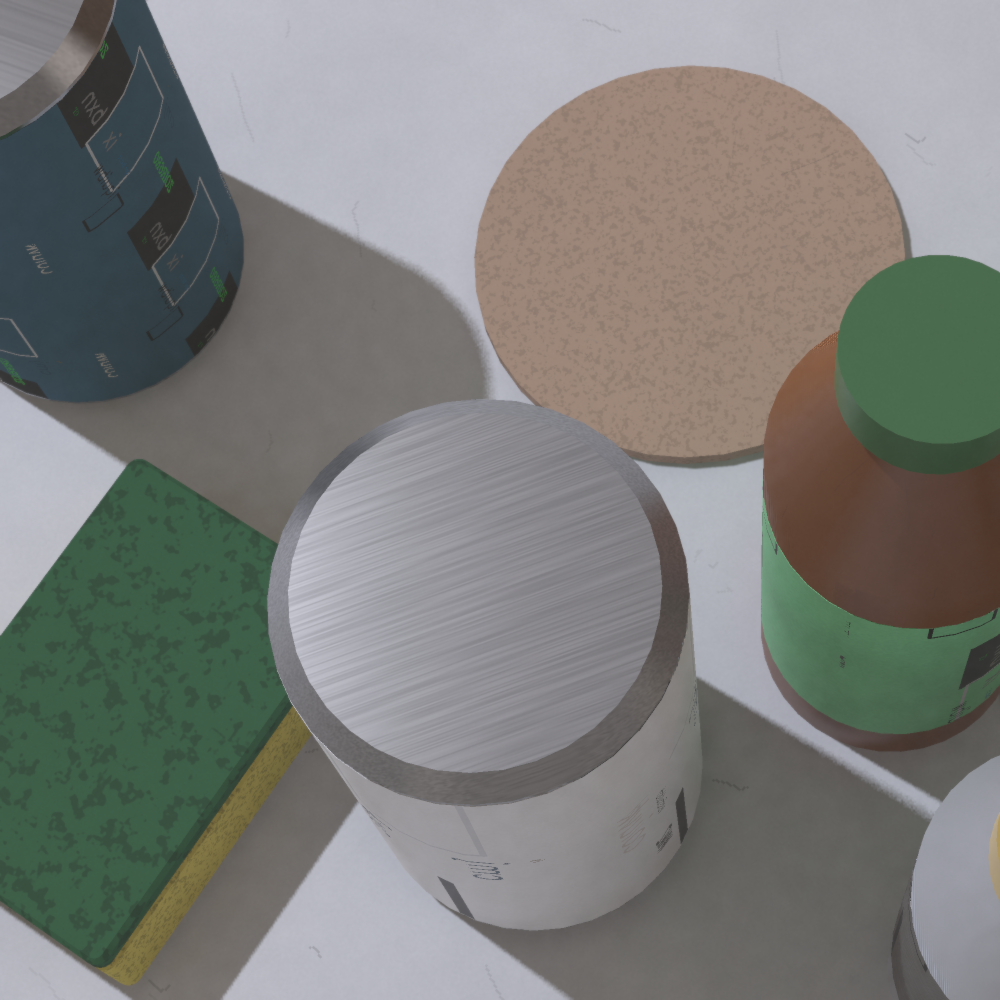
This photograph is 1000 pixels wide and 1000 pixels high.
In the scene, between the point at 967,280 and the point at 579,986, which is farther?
the point at 579,986

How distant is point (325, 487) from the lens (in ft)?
1.280

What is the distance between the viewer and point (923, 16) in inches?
21.42

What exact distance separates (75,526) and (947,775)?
18.8cm

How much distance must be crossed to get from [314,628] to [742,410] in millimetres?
158

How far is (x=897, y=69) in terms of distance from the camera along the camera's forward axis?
54.1cm

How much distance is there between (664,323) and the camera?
1.711 feet

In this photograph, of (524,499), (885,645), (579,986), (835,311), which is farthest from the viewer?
(835,311)

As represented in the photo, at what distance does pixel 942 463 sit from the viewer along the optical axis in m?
0.365

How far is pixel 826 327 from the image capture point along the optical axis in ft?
1.698

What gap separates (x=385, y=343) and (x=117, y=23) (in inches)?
4.70

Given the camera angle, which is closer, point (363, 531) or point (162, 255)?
point (363, 531)

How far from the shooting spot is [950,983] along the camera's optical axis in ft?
1.285

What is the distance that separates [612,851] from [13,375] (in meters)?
0.173

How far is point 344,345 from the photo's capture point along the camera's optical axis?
53.1cm

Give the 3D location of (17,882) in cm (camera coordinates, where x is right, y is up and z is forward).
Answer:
(-9.1, -7.2, 46.8)

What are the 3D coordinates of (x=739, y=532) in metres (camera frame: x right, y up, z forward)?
(0.049, -0.007, 0.509)
